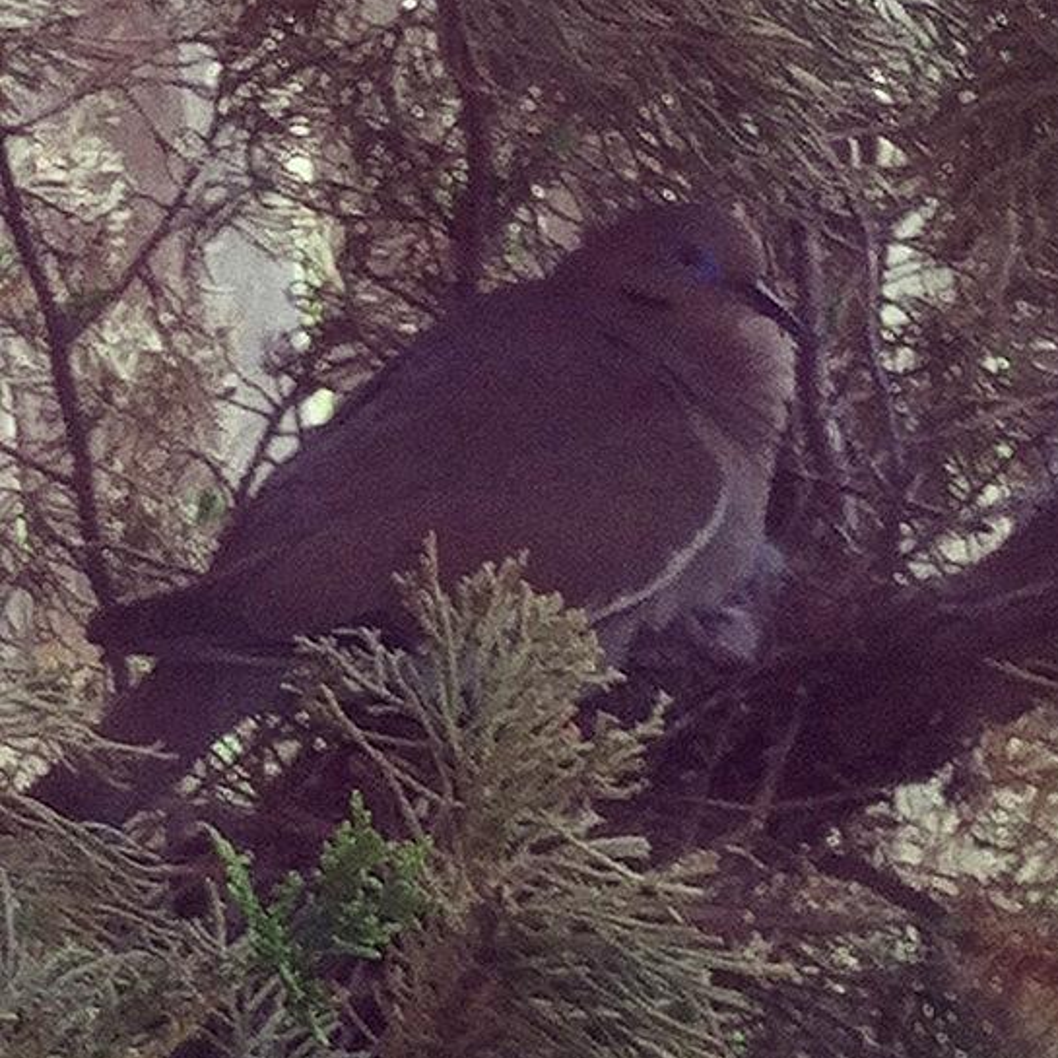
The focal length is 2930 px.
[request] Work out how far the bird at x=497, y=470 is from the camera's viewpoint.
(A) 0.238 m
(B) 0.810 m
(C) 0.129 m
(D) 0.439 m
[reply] B
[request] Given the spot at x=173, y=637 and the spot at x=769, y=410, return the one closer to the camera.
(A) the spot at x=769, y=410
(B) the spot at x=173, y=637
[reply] B
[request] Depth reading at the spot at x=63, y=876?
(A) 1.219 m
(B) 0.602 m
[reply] B
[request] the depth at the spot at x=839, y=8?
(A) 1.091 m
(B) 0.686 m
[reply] B
